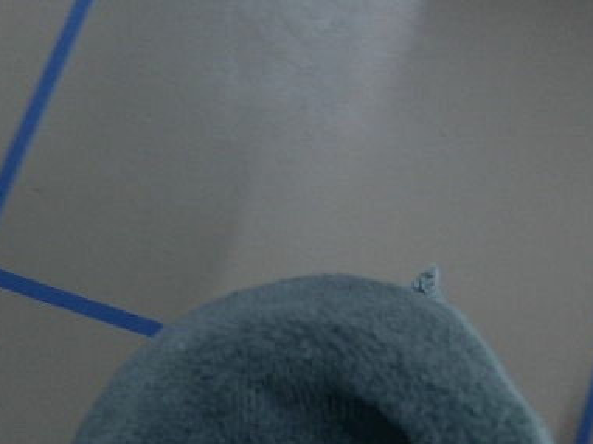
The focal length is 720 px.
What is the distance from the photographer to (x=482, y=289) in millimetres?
472

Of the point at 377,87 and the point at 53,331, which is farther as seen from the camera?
the point at 377,87

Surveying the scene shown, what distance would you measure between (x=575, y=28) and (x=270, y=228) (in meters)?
0.256

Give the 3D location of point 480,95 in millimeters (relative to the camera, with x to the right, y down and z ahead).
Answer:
(123, -85, 488)

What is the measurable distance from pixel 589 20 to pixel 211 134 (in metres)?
0.276

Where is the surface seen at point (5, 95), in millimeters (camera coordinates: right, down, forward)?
(-178, -78, 433)

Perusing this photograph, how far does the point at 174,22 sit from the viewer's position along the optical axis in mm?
456

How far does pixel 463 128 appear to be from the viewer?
483 mm

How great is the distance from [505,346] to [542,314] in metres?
0.034

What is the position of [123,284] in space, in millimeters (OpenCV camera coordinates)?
(-105, 38, 432)

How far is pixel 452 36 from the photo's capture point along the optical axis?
1.604ft

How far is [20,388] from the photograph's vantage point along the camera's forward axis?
0.415 metres

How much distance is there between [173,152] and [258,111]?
0.201 ft

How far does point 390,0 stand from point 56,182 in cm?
24.9

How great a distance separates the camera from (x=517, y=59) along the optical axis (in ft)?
1.626

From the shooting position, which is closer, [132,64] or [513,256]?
[132,64]

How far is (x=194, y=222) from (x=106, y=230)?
5.4 centimetres

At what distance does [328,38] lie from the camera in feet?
1.553

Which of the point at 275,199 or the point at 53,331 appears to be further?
the point at 275,199

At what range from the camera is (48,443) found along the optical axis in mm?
414

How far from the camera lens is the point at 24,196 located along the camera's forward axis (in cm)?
42.8
